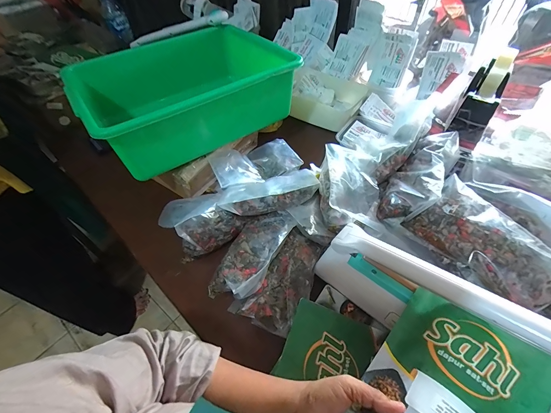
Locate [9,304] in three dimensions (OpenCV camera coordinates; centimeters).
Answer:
(-114.4, 42.0, 119.4)

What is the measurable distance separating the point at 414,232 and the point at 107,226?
1.129m

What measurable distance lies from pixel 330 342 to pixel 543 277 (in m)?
0.274

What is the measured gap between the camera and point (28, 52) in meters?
0.828

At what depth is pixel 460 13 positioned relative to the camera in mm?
2106

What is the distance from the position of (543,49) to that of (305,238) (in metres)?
2.580

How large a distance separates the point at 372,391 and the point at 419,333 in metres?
0.090

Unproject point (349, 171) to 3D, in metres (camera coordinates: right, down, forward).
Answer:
(0.130, -0.062, 0.488)

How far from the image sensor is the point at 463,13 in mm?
2090

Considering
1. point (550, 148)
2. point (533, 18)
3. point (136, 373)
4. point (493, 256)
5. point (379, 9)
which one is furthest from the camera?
point (533, 18)

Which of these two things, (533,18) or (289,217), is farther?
(533,18)

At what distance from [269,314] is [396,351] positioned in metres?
0.174

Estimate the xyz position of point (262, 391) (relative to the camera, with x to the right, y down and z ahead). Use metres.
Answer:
(-0.014, 0.205, 0.308)

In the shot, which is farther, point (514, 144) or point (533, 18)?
point (533, 18)

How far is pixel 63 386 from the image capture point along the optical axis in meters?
0.218

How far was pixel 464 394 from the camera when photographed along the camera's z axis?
271 mm

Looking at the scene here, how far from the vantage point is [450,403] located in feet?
0.870

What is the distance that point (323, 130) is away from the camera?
0.793 m

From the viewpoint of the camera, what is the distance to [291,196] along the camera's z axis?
1.643 ft

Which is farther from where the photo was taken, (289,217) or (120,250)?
(120,250)

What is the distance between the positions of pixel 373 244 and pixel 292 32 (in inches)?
31.79

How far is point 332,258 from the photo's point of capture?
438mm

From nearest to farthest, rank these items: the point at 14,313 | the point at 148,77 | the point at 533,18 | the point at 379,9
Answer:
the point at 148,77
the point at 379,9
the point at 14,313
the point at 533,18
